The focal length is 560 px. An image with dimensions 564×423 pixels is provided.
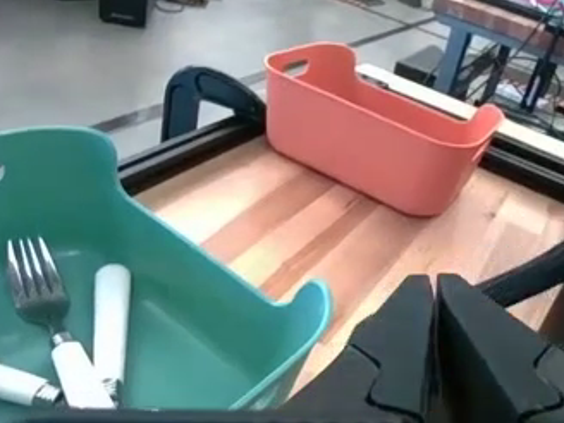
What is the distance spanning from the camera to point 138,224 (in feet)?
1.086

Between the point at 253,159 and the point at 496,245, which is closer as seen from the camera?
the point at 496,245

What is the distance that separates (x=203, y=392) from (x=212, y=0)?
4.214 meters

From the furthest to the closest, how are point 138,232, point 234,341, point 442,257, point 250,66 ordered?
point 250,66
point 442,257
point 138,232
point 234,341

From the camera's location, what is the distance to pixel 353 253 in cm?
41.3

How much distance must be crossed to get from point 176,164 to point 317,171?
0.122 metres

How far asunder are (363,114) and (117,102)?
90.13 inches

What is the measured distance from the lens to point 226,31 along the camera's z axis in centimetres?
362.2

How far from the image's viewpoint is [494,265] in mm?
425

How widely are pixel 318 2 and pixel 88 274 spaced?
186.18 inches

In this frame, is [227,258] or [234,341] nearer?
[234,341]

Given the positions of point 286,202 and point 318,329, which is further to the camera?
point 286,202

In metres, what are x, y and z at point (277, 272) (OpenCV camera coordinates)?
(-0.001, 0.041, 0.383)

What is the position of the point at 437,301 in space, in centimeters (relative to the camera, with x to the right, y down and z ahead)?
(2.6, 1.5, 9.1)

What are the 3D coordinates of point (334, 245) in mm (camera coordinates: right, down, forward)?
(40, 25, 417)

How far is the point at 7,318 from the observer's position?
31.5cm

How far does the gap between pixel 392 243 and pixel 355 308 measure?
8.6 cm

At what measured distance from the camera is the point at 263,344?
11.13 inches

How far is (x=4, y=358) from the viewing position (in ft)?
0.967

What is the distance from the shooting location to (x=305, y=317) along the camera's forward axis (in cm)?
25.2

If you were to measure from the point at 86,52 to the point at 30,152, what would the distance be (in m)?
2.858

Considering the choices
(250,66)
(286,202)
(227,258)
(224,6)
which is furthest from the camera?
(224,6)

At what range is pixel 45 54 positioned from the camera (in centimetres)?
285.2
